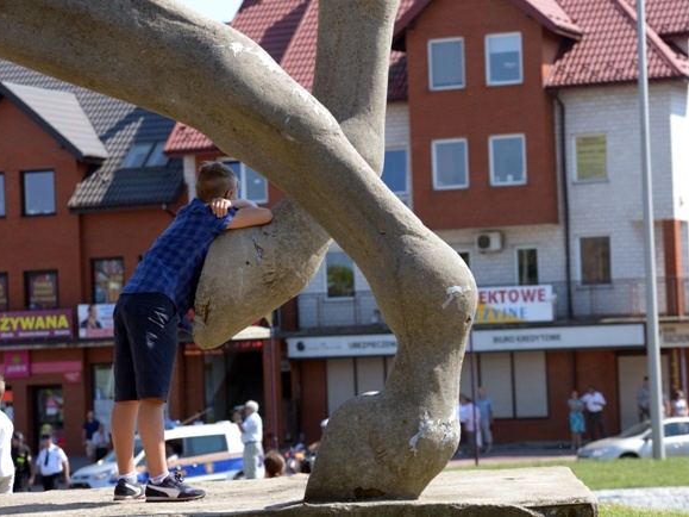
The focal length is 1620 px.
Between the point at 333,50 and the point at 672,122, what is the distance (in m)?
37.4

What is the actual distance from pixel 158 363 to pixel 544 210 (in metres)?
37.5

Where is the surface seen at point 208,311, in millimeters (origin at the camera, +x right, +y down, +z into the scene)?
(-638, 249, 7613)

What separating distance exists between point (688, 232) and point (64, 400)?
18.8 meters

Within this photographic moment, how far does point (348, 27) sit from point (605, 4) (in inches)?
1545

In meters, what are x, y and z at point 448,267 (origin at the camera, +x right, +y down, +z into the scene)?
(0.46, 0.04, 7.25)

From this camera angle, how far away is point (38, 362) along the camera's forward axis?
48.6m

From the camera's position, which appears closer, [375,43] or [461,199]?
[375,43]

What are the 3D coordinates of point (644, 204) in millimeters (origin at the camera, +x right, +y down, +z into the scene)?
(6201, -1120, 33435)

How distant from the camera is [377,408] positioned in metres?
7.14

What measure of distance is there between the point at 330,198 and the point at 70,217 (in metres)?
42.7

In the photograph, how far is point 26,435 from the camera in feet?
157

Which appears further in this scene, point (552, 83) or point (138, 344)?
point (552, 83)

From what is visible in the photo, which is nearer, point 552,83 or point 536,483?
point 536,483

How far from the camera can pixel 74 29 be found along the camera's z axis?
7085 millimetres

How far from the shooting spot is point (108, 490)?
8.98 metres

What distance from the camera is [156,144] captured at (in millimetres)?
50314

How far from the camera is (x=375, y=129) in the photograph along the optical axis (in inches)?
309

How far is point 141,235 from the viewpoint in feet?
160

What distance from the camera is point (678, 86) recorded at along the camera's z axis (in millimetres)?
44169

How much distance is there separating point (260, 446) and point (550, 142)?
821 inches
